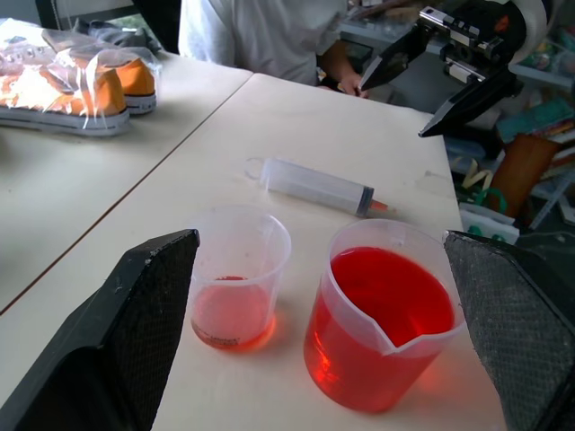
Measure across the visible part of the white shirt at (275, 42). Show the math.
Actual size ≈ 42.4 cm
Edges: (179, 42), (333, 42)
Apparent size = 333 - 179 = 154 px
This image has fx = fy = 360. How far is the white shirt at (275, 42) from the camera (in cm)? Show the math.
Distance from the camera = focal length × actual size / apparent size = 360 × 42.4 / 154 = 99.1 cm
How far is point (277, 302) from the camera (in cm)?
30.8
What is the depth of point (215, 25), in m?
0.861
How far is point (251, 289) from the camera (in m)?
0.227
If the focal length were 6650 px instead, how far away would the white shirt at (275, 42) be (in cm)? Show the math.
Distance from the camera = focal length × actual size / apparent size = 6650 × 42.4 / 154 = 1830.9 cm
